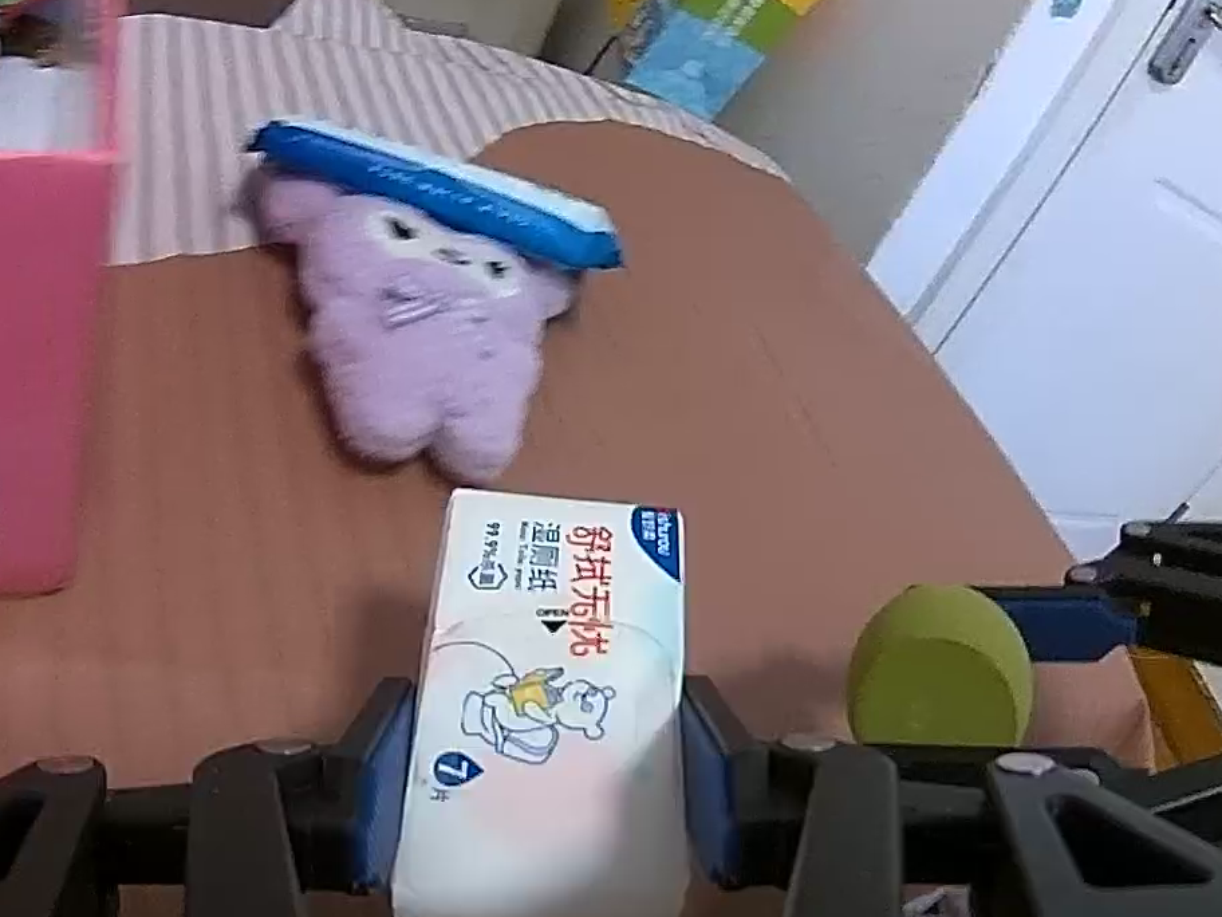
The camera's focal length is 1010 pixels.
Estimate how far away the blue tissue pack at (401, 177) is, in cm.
31.1
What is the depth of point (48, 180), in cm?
12.6
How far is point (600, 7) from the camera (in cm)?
118.8
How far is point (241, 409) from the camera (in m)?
0.260
